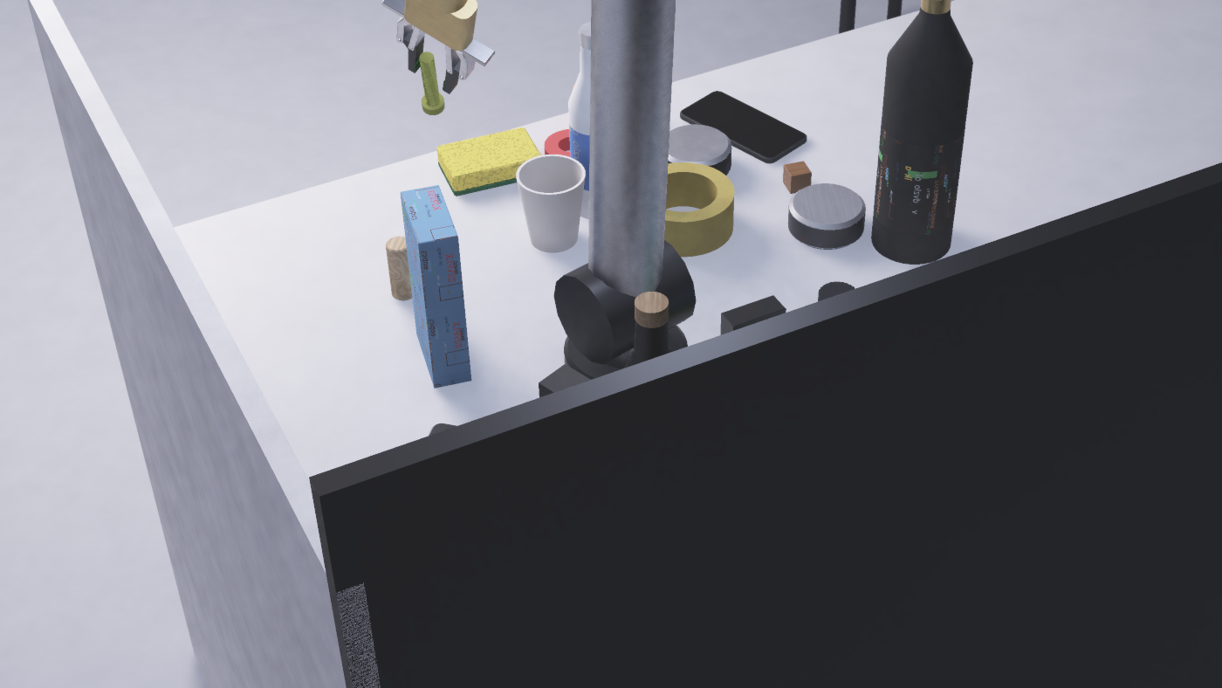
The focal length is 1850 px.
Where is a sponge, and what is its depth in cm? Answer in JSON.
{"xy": [485, 161], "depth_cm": 214.6}
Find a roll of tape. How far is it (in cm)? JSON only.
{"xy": [702, 196], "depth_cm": 209.8}
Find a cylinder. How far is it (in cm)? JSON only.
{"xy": [398, 268], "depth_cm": 196.6}
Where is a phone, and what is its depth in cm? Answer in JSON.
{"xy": [744, 127], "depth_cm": 222.3}
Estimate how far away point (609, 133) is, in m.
1.661
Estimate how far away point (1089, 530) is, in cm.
163.7
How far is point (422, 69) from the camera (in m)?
1.953
